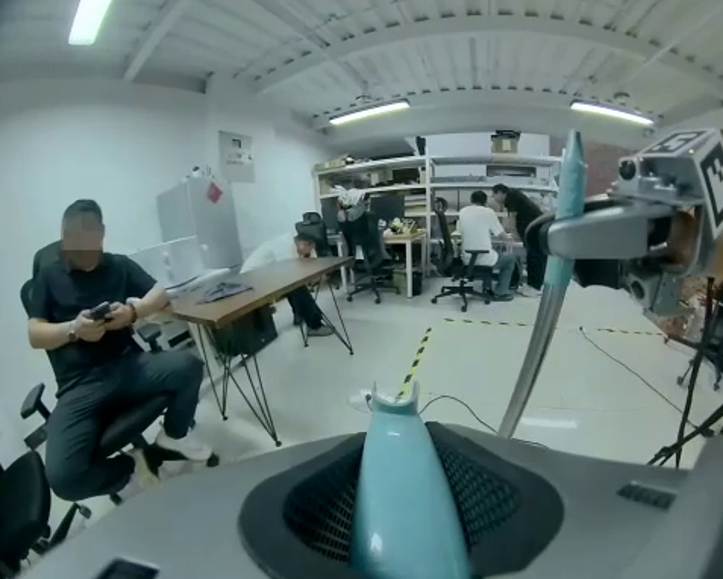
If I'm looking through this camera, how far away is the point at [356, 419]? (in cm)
About 109.4 centimeters
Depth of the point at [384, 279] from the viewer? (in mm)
About 3457 millimeters
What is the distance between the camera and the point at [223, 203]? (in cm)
About 194.3 centimeters
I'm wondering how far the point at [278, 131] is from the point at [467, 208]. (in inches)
About 108.0 inches
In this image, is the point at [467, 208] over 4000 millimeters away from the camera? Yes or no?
No
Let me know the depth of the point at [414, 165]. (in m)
About 3.468 meters
